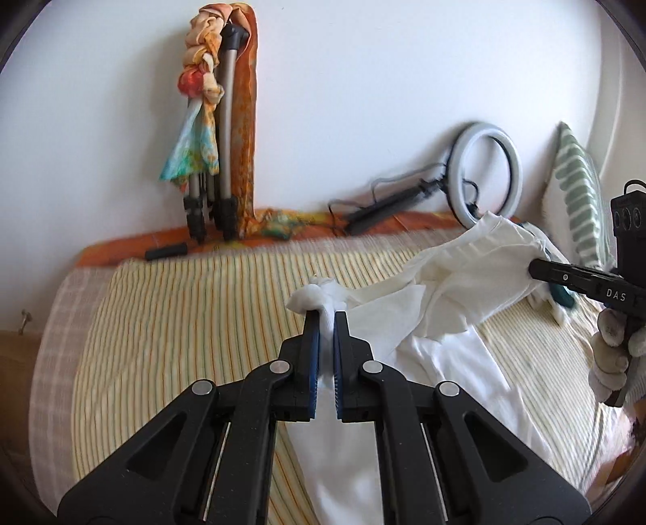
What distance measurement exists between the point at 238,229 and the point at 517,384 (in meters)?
0.413

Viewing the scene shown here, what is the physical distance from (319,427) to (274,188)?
32.9 cm

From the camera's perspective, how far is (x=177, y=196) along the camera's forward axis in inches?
13.05

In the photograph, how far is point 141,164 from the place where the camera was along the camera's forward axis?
273mm

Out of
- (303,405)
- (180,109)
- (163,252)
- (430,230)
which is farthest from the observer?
(430,230)

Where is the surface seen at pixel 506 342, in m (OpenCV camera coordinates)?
(0.239, 0.114, 0.245)

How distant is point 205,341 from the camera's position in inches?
8.51

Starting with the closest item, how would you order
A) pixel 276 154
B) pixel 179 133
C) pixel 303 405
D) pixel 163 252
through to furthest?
pixel 303 405 → pixel 179 133 → pixel 163 252 → pixel 276 154

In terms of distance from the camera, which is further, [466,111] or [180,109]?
[466,111]

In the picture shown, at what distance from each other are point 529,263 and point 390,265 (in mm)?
197

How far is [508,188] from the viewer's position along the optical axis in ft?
1.557

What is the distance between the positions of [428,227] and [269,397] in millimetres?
462

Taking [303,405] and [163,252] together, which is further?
[163,252]

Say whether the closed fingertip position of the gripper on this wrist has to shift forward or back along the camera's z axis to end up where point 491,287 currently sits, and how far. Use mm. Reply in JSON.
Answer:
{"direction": "forward", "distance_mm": 36}

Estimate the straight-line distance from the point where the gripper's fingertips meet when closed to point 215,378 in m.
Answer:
0.135

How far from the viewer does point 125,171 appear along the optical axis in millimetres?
266

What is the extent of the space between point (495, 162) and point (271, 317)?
1.942 feet

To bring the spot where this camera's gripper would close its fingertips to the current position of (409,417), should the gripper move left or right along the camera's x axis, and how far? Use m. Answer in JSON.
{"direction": "right", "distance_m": 0.023}

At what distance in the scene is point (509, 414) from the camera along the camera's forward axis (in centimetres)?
16.4

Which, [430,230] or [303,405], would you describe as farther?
[430,230]

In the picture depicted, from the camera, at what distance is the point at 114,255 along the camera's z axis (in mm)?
292

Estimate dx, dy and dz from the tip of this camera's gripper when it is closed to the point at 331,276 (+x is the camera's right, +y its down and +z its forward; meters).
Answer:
(0.009, -0.009, 0.178)

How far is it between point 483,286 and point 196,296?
0.286 meters

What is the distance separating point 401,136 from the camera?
0.377 meters

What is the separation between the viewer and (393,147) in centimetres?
38.8

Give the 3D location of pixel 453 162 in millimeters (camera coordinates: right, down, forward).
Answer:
(246, -177, 405)

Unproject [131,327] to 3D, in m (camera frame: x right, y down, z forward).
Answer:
(-0.212, 0.079, 0.204)
